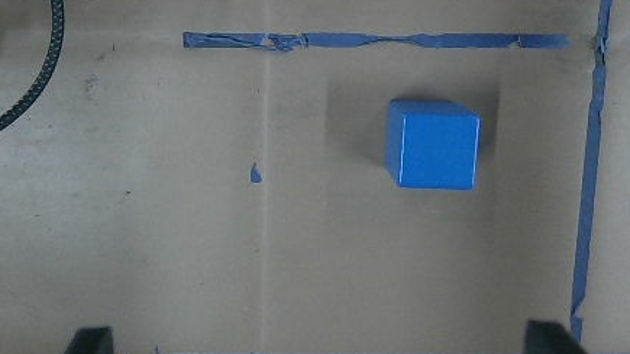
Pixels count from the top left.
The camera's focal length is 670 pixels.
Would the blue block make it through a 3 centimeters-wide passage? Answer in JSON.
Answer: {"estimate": false}
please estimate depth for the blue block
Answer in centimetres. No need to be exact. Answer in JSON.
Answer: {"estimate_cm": 42}
